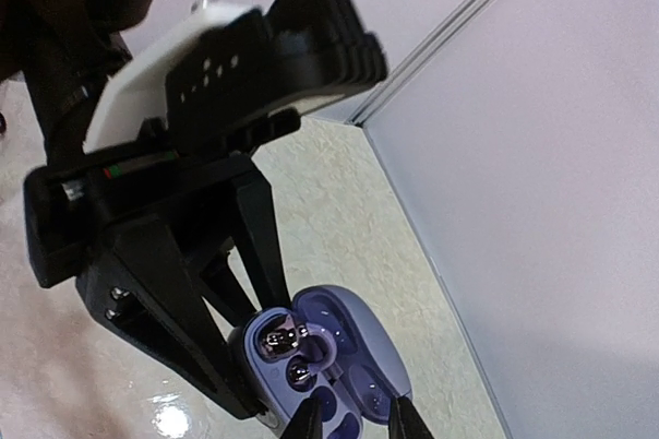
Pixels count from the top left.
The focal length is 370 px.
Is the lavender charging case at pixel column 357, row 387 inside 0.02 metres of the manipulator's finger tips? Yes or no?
no
